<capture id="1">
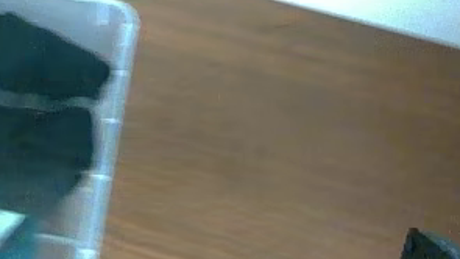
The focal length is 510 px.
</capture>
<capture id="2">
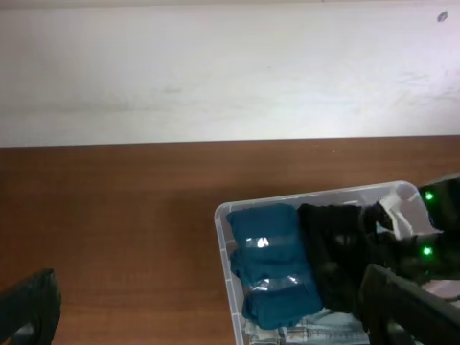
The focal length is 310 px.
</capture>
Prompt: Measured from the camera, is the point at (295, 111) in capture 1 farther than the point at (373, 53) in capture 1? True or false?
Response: False

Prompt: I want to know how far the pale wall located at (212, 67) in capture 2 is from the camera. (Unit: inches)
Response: Its depth is about 25.9 inches.

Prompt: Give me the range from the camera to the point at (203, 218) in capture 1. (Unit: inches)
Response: 20.4 inches or so.

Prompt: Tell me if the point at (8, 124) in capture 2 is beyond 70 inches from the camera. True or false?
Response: False

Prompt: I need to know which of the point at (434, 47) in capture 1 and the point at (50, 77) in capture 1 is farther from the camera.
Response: The point at (434, 47) in capture 1 is farther.

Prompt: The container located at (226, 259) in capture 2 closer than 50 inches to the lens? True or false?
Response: True

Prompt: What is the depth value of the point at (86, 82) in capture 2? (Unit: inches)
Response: I'd say 26.0 inches.

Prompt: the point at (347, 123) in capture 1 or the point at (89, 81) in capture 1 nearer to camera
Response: The point at (89, 81) in capture 1, by the look of it.

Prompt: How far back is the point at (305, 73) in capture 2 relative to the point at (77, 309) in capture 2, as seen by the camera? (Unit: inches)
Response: Roughly 4.7 inches farther from the camera.

